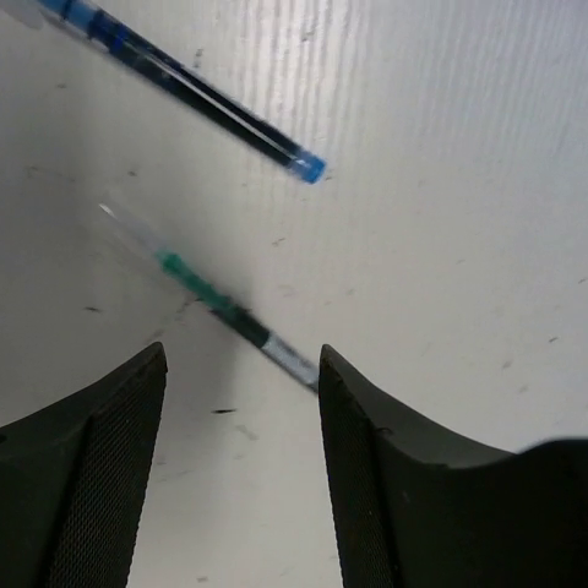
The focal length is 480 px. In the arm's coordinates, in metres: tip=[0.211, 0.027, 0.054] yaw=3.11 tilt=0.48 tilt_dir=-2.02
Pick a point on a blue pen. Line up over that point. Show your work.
Blue pen: pixel (81, 17)
Spot straight below the gripper: (221, 297)
Error right in the image ~ -0.039 m
Error up in the image ~ 0.093 m
Image right, in the arm's axes = (cos(yaw), sin(yaw)) = (cos(3.11), sin(3.11)) = (-1.000, 0.032)
Image up, in the arm's axes = (-sin(yaw), cos(yaw)) = (-0.032, -1.000)
Move = error right * image right + error up * image up = -0.039 * (-1.000, 0.032) + 0.093 * (-0.032, -1.000) = (0.036, -0.094) m
Goal = tip + move = (0.211, 0.027) + (0.036, -0.094) = (0.247, -0.067) m
Length of the move = sqrt(0.036**2 + (-0.094)**2) = 0.101 m
Already lined up (within 0.02 m)? 0.101 >= 0.02, so no
